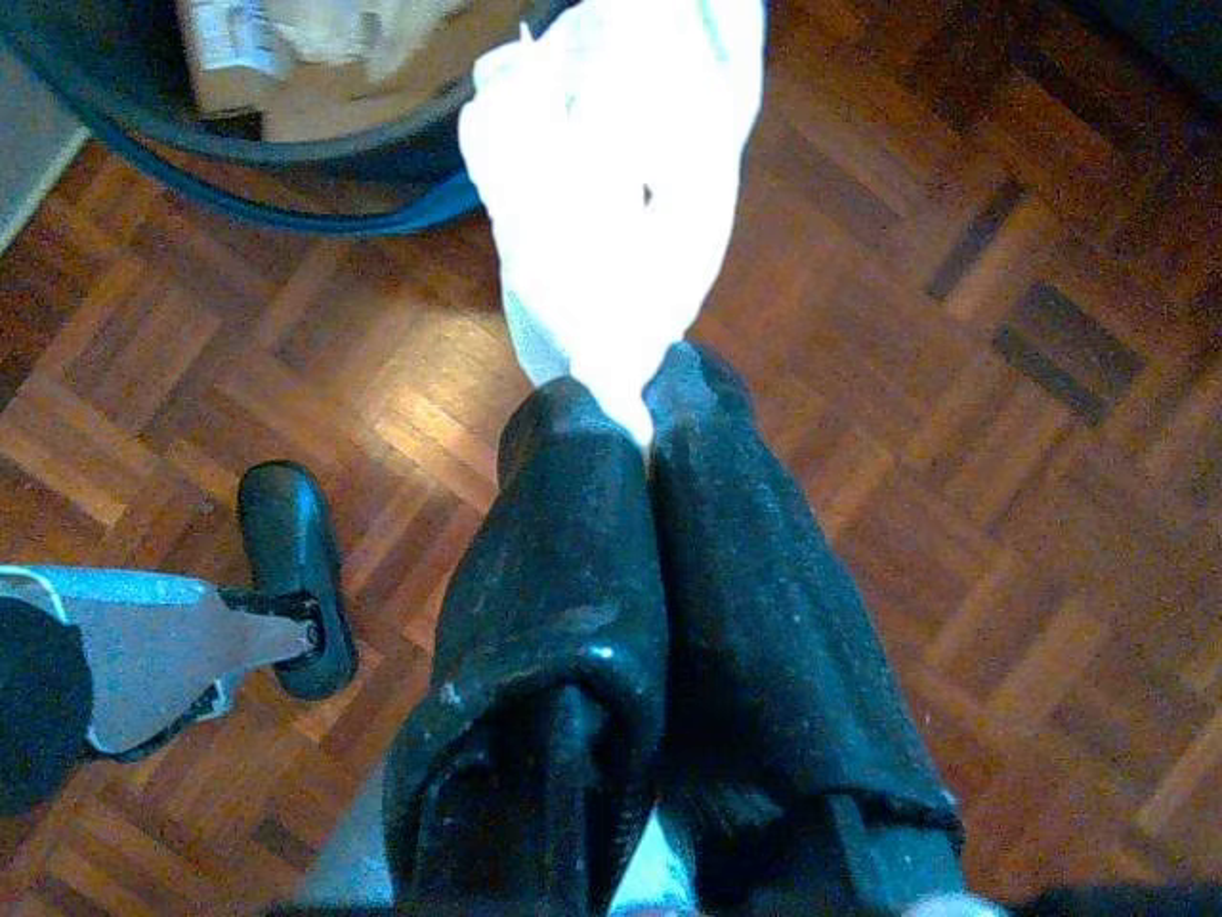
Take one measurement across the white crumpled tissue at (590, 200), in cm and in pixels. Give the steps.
Physical size ≈ 3.3 cm
Opposite edges: (468, 172), (730, 232)
Size in pixels = √((730 - 468)² + (232 - 172)²) = 269 px
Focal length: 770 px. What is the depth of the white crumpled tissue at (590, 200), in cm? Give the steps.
Depth = focal length · physical size / size in pixels = 770 · 3.3 / 269 = 9.4 cm
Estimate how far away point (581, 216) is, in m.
0.092
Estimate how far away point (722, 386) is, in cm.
8.5
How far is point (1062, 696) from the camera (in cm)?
65.5
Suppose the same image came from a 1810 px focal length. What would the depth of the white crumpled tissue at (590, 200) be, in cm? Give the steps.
Depth = focal length · physical size / size in pixels = 1810 · 3.3 / 269 = 22.2 cm
